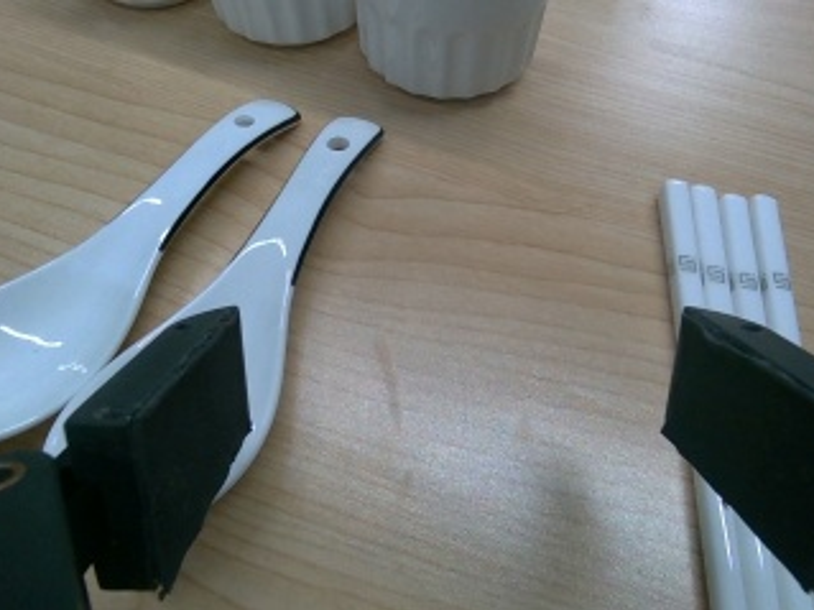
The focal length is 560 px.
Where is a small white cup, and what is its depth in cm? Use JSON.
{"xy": [450, 47], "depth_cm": 16.6}
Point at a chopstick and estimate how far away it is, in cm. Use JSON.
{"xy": [728, 274], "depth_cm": 14.8}
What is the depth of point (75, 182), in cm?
17.2
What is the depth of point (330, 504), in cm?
12.5
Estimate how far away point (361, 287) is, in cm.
15.3
